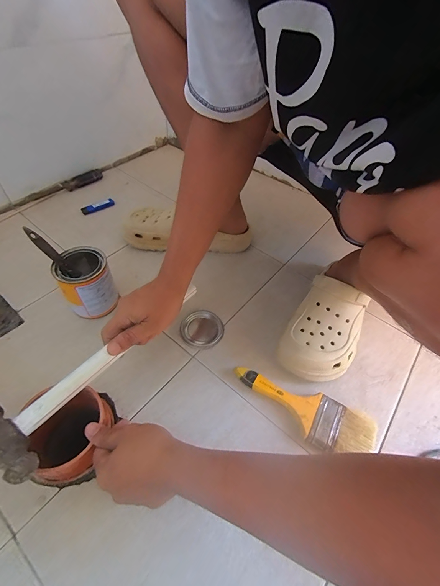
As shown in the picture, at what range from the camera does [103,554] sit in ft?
1.01

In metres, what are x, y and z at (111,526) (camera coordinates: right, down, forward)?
(-0.125, 0.269, 0.324)

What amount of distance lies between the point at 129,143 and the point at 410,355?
2.908ft

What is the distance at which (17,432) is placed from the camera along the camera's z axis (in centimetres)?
30.1

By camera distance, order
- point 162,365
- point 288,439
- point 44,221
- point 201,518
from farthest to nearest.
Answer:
point 44,221, point 162,365, point 288,439, point 201,518

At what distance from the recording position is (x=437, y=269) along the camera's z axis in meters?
0.18

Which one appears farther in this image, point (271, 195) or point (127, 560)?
point (271, 195)

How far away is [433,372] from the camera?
485 mm

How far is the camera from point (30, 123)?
0.61 metres

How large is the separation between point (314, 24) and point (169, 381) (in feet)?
1.42

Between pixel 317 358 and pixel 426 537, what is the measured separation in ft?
0.91

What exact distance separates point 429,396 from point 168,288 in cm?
45.2

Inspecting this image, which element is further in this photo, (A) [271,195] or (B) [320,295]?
(A) [271,195]

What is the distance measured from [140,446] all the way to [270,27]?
37.6 cm

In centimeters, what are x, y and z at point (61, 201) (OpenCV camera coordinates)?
(-40.5, -23.5, 72.2)

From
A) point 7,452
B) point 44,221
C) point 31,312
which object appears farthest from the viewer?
point 44,221

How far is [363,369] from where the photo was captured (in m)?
0.48

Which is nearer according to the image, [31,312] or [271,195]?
[31,312]

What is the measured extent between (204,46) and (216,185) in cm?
13.8

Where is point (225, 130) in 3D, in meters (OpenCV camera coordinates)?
(0.006, -0.199, 0.344)

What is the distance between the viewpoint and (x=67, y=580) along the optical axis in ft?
0.96

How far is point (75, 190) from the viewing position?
0.74 meters

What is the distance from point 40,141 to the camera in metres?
0.65
